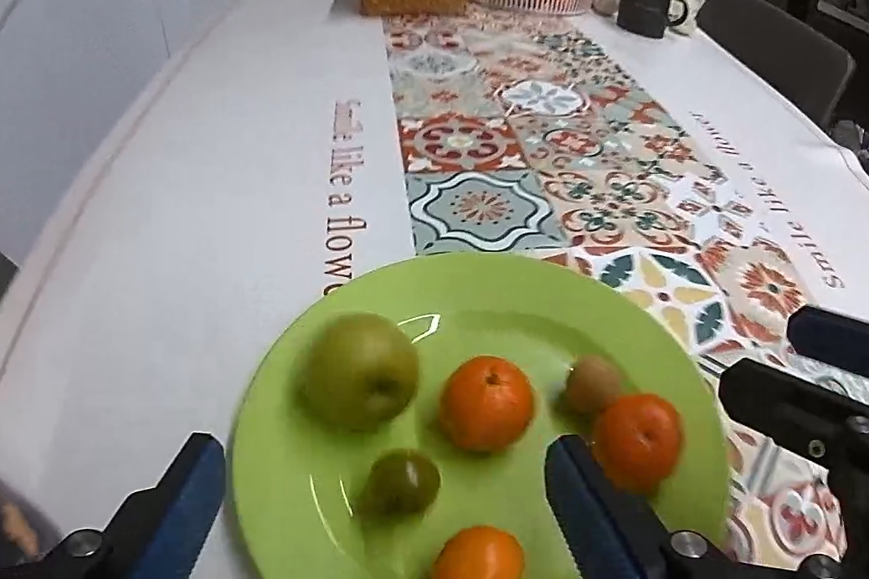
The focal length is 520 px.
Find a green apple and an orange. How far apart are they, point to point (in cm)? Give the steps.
Green apple: pixel (361, 369), depth ~ 19.9 cm
Orange: pixel (488, 402), depth ~ 20.0 cm
Offset across the image ~ 5.2 cm
Depth offset = 20.0 - 19.9 = 0.1 cm
Total distance = sqrt(offset across the image**2 + depth offset**2) = sqrt(5.2**2 + 0.1**2) = 5.2 cm
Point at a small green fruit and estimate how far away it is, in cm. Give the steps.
Location: (402, 482)
Edges: (369, 475), (435, 501)
Apparent span = sqrt((435 - 369)**2 + (501 - 475)**2) = 71 px
True span ~ 2.7 cm
Distance from the camera = focal length * true span / apparent span = 520 * 2.7 / 71 = 19.8 cm
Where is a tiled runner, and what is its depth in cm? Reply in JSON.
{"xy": [524, 97], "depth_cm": 47.4}
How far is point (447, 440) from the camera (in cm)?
22.4
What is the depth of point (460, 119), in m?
0.439
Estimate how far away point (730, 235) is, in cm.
32.7
